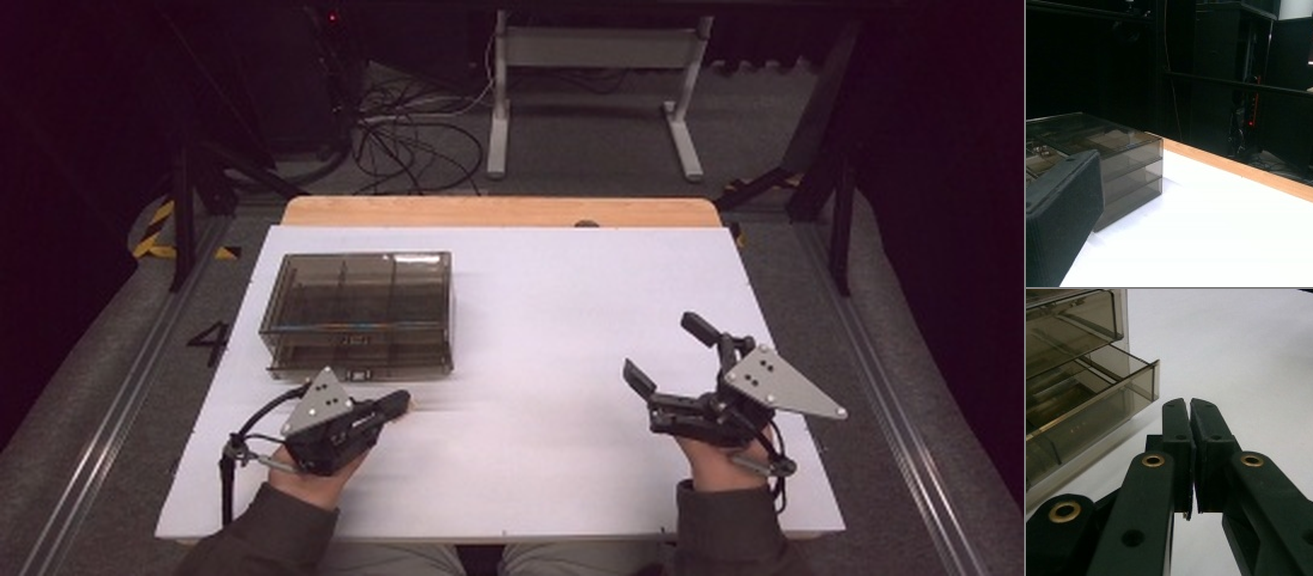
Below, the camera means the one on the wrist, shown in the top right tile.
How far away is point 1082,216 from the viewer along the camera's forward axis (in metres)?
0.075

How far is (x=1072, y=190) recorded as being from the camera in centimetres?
6.9

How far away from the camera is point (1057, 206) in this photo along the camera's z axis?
0.063 meters

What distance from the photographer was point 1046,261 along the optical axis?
59 millimetres

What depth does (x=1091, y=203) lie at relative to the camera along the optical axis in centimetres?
8.0

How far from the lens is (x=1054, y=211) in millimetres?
61

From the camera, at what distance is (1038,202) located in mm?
59

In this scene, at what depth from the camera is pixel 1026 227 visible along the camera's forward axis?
5.5 cm

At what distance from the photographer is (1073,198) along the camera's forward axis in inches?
2.75
